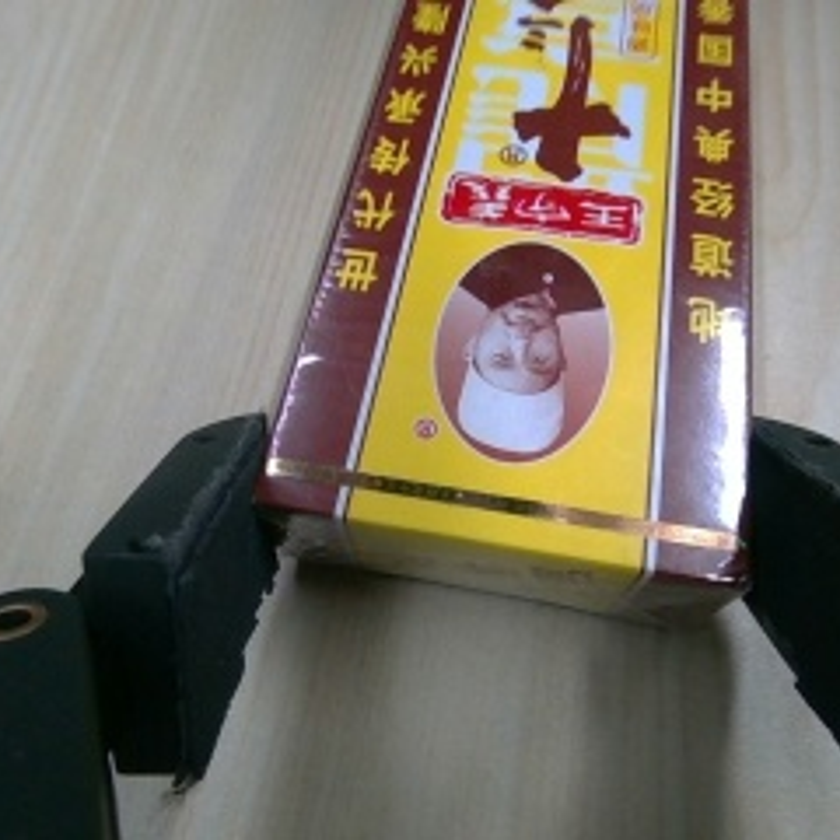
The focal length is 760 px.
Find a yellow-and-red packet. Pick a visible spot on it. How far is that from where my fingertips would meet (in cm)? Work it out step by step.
Where the fingertips would meet: pixel (499, 470), depth: about 11.4 cm
Yellow-and-red packet: pixel (509, 446), depth: about 8.2 cm
Ahead = object depth - fingertip depth = 8.2 - 11.4 = -3.2 cm
Right of the fingertips: about -0.2 cm
Down from the fingertips: about -0.5 cm
Distance = sqrt(ahead^2 + right^2 + down^2) = sqrt((-3.2)^2 + (-0.2)^2 + (-0.5)^2) = 3.2 cm
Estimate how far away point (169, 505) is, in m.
0.071
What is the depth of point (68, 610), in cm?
6.4
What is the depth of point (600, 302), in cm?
8.8
